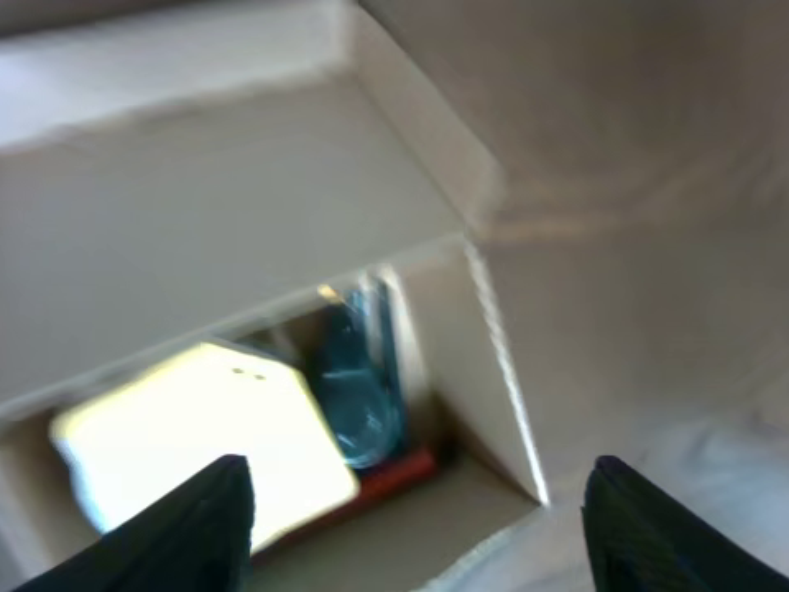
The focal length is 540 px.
teleop check: sideways distance from claw to the box at (x=124, y=224)? Answer: Left: 11.5 centimetres
by how far is the box at (x=124, y=224) above or below the gripper axis in the wrist cam image Answer: Up: 0.5 centimetres
Estimate how far from the lens the box at (x=124, y=224) is. Answer: 21.1 centimetres
